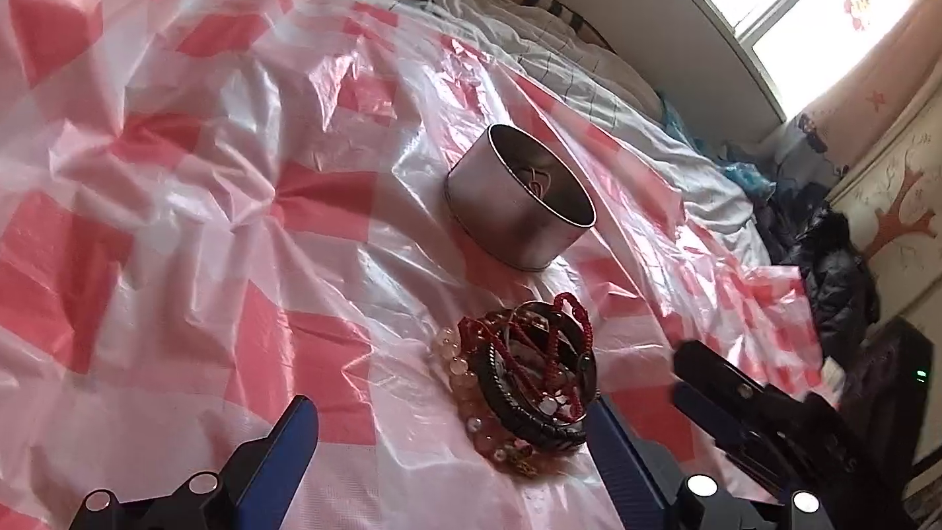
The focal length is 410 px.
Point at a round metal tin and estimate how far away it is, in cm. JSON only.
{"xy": [518, 205], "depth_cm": 23.6}
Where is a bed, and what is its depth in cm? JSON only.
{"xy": [538, 43], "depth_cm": 72.8}
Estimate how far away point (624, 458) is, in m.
0.085
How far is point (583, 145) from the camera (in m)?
0.493
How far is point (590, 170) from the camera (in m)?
0.456
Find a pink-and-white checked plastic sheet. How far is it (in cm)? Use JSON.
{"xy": [155, 274], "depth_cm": 12.2}
